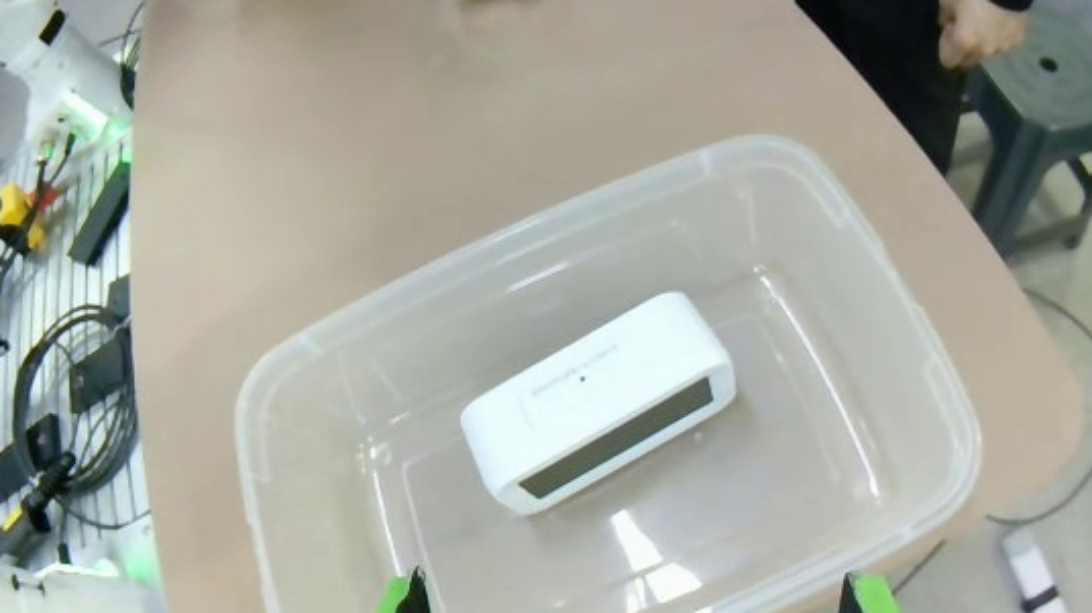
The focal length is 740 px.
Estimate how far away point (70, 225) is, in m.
0.84
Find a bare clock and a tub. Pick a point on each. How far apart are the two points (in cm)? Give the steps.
Bare clock: pixel (595, 400), depth ≈ 35.1 cm
Tub: pixel (286, 424), depth ≈ 38.2 cm
Gap across the image ≈ 17.0 cm
Depth gap = 38.2 - 35.1 = 3.1 cm
Total distance = √(gap across the image² + depth gap²) = √(17.0² + 3.1²) = 17.3 cm
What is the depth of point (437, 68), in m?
0.56
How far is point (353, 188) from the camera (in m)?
0.53
